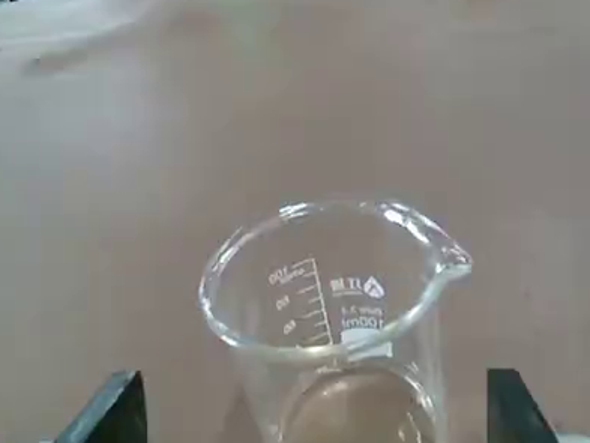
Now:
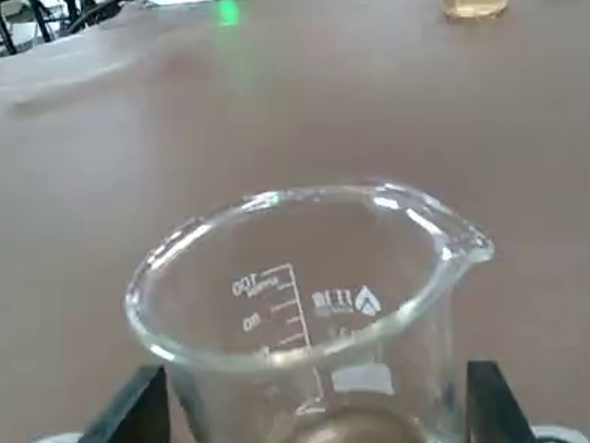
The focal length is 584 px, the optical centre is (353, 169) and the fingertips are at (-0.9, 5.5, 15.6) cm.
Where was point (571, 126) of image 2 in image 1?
[559, 107]
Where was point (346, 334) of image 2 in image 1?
[356, 312]
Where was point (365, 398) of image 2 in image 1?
[371, 362]
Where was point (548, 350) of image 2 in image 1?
[528, 324]
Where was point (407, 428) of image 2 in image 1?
[403, 383]
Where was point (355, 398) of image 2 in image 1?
[363, 362]
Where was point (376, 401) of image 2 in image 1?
[379, 363]
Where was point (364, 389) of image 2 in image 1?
[370, 356]
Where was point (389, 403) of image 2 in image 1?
[389, 364]
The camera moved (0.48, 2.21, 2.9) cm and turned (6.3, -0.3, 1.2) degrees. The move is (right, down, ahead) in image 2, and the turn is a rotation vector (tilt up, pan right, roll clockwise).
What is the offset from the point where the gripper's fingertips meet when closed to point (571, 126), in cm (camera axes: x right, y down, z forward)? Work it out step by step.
Same point in image 1: (559, 107)
Lens distortion: small
Corrected for the turn = (559, 107) rotated by (-6.3, 0.3, -1.2) degrees = (561, 167)
Disparity in y = 167 − 126 = 41 px
Pixels from centre = 167 − 169 = -2 px
Depth = (focal length × move down − pixels from centre × move ahead) ÷ disparity = (584 × 2.21 − (-2) × 2.9) ÷ 41 = (1290.64 − (-5.8)) ÷ 41 = 1296.44 ÷ 41 = 31.6 cm
Right of the camera = (x − centre x) × depth ÷ focal length = (571 − 353) × 31.6 ÷ 584 = 11.8 cm
Down from the camera = (y − centre y) × depth ÷ focal length = (126 − 169) × 31.6 ÷ 584 = -2.3 cm
From the fingertips = (right, down, depth) − fingertips = (11.8, -2.3, 31.6) − (-0.9, 5.5, 15.6) = (12.7, -7.8, 16.0) cm
Between the fingers? no
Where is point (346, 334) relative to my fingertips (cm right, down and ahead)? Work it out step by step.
Same point in image 1: (356, 312)
Lens distortion: small
Corrected for the turn = (356, 312) rotated by (-6.3, 0.3, -1.2) degrees = (363, 382)
Disparity in y = 382 − 334 = 48 px
Pixels from centre = 382 − 169 = 213 px
Depth = (focal length × move down − pixels from centre × move ahead) ÷ disparity = (584 × 2.21 − 213 × 2.9) ÷ 48 = (1290.64 − 617.7) ÷ 48 = 672.94 ÷ 48 = 14.0 cm
Right of the camera = (x − centre x) × depth ÷ focal length = (346 − 353) × 14.0 ÷ 584 = -0.2 cm
Down from the camera = (y − centre y) × depth ÷ focal length = (334 − 169) × 14.0 ÷ 584 = 4.0 cm
From the fingertips = (right, down, depth) − fingertips = (-0.2, 4.0, 14.0) − (-0.9, 5.5, 15.6) = (0.7, -1.5, -1.6) cm
Between the fingers? maybe
